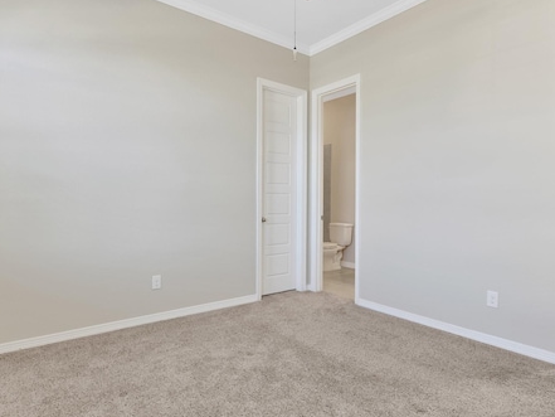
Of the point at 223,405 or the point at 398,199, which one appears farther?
the point at 398,199

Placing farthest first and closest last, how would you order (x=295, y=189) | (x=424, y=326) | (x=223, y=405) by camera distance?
(x=295, y=189) > (x=424, y=326) > (x=223, y=405)

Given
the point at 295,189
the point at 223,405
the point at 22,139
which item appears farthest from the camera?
the point at 295,189

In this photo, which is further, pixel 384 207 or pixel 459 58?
pixel 384 207

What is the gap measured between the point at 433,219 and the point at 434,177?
365 mm

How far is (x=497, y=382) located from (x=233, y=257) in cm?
238

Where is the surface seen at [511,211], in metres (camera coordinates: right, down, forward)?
(1.69, 0.02, 2.54)

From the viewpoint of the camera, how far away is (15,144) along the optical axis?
250cm

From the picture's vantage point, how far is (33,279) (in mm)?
2585

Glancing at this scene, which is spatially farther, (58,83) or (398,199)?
(398,199)

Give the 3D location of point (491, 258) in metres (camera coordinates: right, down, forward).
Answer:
(1.61, 0.38, 2.65)

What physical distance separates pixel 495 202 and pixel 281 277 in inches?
92.1

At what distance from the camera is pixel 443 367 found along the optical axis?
2.27 metres

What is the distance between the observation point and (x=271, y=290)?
4024 mm

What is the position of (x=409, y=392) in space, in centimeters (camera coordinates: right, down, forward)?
(74, 103, 197)

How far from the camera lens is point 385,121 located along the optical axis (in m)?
3.40

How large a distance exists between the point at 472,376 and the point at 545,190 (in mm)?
1312

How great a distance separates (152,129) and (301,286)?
2379mm

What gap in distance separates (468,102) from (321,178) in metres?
1.81

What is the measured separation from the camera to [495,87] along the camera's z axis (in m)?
2.62

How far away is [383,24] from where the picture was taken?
11.2 feet

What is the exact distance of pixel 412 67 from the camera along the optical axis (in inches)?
125

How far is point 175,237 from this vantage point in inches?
128
